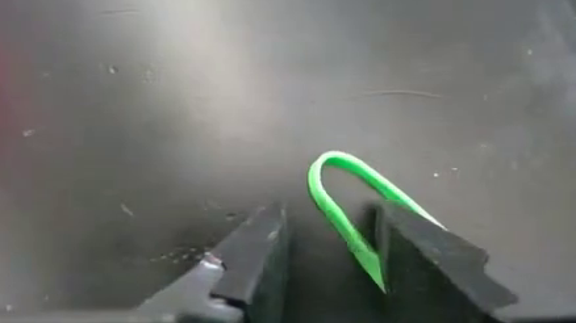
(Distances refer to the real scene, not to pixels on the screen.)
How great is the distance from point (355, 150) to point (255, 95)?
0.029 meters

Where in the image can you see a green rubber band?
(339,184)

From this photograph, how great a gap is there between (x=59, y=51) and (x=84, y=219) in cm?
4.4

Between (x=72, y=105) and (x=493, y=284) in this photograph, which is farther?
(x=72, y=105)

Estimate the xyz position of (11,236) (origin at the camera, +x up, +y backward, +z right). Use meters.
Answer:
(-0.018, -0.101, -0.066)

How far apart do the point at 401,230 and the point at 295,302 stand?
34mm

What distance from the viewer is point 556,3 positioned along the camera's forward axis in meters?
0.120

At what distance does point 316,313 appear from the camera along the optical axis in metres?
0.104

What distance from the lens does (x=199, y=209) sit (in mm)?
105

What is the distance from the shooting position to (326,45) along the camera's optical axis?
0.113 metres

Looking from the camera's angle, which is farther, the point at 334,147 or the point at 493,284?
the point at 334,147

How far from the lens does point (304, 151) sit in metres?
0.109

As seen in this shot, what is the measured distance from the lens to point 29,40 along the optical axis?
10.7cm

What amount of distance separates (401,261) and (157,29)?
0.083m

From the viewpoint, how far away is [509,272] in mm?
69

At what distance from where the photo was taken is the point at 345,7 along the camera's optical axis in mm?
115

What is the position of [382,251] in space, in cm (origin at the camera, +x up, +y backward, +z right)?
(-2.1, -10.1, 2.2)
